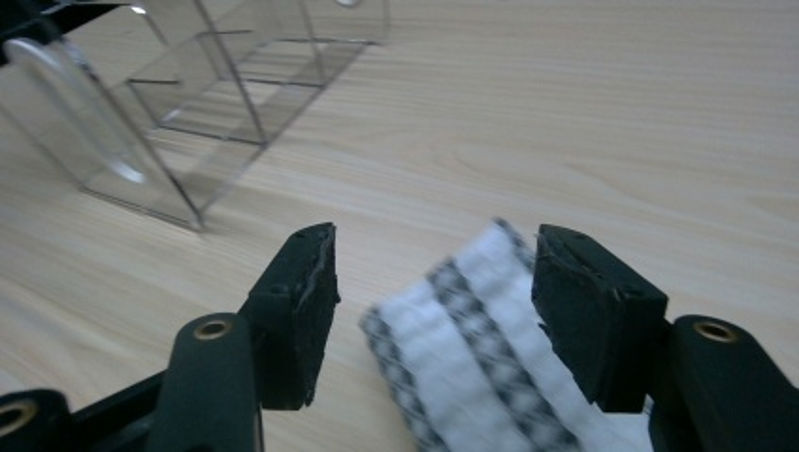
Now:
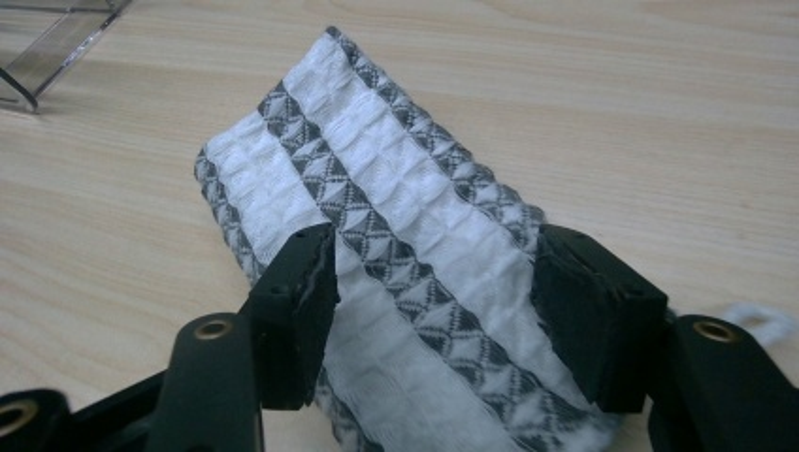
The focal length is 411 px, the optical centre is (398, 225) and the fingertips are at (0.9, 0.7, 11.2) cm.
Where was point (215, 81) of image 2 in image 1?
[356, 222]
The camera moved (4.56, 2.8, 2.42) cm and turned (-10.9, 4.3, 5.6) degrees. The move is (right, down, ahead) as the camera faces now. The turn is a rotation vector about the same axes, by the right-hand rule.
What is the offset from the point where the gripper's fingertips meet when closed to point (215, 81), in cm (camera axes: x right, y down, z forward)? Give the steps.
In image 1: (356, 222)
Lens distortion: small
Corrected for the turn = (356, 222) rotated by (10.9, -4.3, -5.6) degrees = (319, 148)
Shift in x = 319 - 215 = 104 px
Pixels from centre = 319 - 398 = -79 px
Depth = (focal length × move right - pixels from centre × move ahead) / shift = (411 × 4.56 - (-79) × 2.42) / 104 = (1874.16 - (-191.18)) / 104 = 2065.34 / 104 = 19.9 cm
Right of the camera = (x - centre x) × depth / focal length = (215 - 398) × 19.9 / 411 = -8.9 cm
Down from the camera = (y - centre y) × depth / focal length = (81 - 225) × 19.9 / 411 = -7.0 cm
From the fingertips = (right, down, depth) - fingertips = (-8.9, -7.0, 19.9) - (0.9, 0.7, 11.2) = (-9.8, -7.7, 8.7) cm
Between the fingers? no
